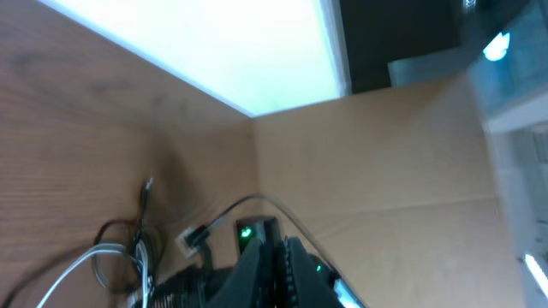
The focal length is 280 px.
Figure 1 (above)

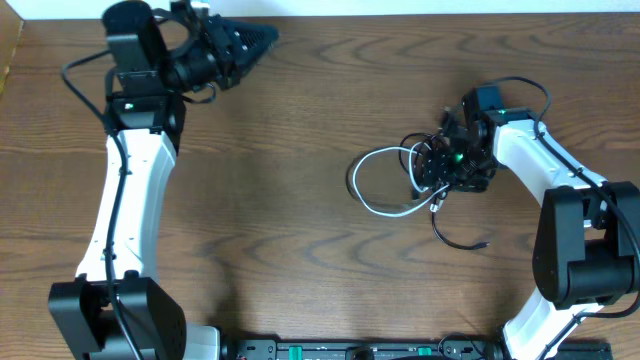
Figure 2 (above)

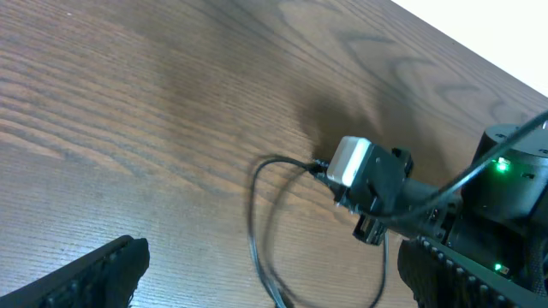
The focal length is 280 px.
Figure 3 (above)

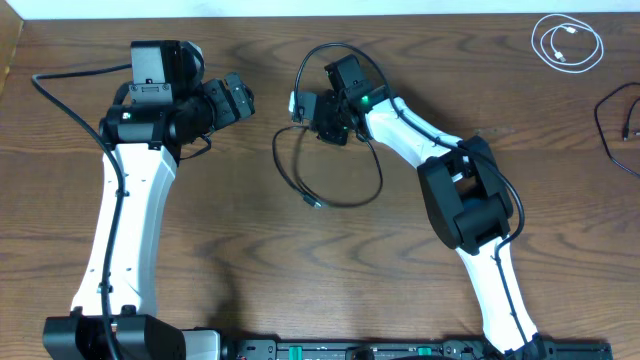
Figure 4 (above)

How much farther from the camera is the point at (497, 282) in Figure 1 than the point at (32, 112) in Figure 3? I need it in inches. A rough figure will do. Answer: 23 inches
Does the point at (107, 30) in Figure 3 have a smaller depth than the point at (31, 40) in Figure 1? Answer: yep
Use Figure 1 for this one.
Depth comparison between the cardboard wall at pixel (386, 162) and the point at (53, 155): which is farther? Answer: the cardboard wall at pixel (386, 162)
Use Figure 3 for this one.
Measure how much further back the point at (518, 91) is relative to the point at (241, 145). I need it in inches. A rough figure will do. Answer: about 9 inches
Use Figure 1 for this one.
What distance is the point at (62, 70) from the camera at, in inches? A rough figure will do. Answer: about 16 inches
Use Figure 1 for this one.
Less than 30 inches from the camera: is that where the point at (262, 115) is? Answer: nope
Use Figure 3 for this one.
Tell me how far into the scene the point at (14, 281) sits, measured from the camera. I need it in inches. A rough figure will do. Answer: about 9 inches
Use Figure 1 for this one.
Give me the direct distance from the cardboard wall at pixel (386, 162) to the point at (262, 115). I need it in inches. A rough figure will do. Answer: about 20 inches
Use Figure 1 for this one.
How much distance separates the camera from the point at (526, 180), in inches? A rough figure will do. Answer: about 110 inches
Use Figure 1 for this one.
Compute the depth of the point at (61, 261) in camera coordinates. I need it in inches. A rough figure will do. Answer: about 14 inches
